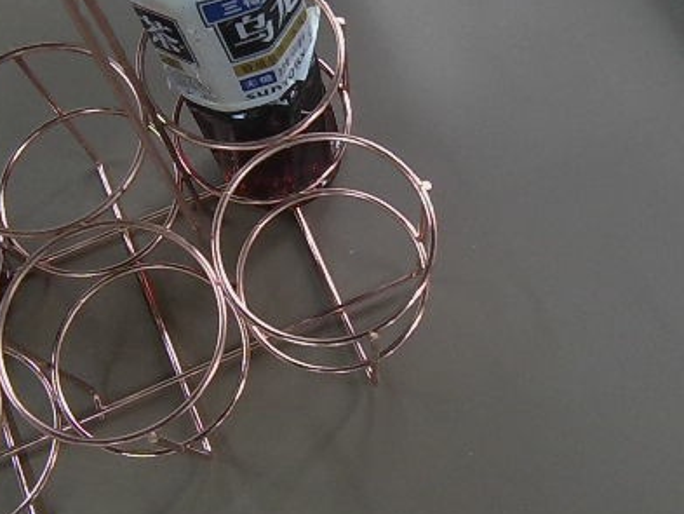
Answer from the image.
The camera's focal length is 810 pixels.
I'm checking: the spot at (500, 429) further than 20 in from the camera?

Nope.

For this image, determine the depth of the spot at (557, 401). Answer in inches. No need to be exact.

16 in.

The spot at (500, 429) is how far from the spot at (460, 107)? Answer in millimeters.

178 mm.

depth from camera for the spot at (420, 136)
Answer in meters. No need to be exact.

0.45 m.

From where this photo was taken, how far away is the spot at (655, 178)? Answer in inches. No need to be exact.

17 in.

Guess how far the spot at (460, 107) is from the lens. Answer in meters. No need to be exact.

0.45 m.

